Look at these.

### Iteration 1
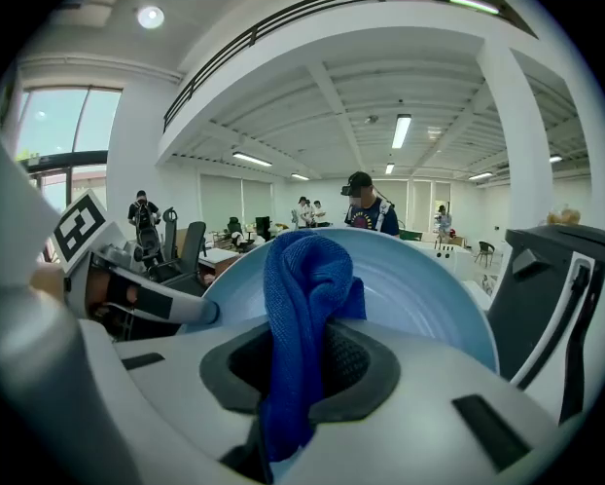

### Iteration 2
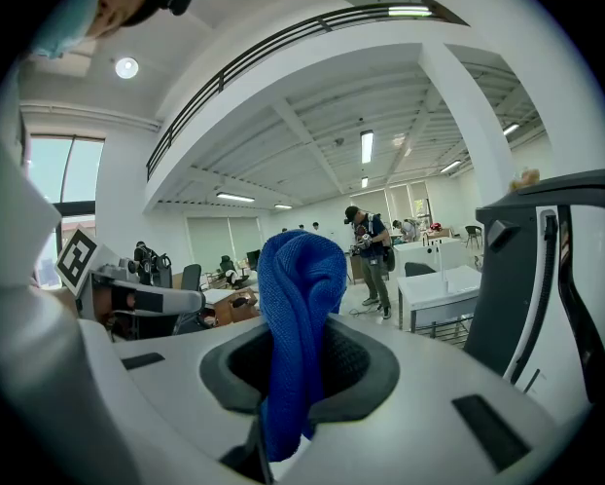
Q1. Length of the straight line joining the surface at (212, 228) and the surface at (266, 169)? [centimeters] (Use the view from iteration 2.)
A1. roughly 284 centimetres

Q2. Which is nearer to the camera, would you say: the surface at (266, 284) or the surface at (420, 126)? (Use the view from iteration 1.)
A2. I'd say the surface at (266, 284).

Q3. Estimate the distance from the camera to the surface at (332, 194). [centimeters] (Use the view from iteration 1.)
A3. 526 centimetres.

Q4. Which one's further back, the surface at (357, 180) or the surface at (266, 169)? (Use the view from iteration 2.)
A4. The farther one is the surface at (357, 180).

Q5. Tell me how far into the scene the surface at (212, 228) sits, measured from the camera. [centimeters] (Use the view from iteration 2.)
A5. Somewhere near 440 centimetres.

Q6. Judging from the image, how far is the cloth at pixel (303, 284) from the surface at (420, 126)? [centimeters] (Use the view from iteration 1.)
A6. Around 341 centimetres.

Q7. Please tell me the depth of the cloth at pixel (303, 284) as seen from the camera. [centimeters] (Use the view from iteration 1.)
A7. It's roughly 9 centimetres from the lens.

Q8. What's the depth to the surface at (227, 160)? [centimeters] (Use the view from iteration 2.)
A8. I'd estimate 227 centimetres.

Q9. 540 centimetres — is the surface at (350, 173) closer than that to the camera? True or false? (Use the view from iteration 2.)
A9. True

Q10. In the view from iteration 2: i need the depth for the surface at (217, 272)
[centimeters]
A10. I'd estimate 426 centimetres.

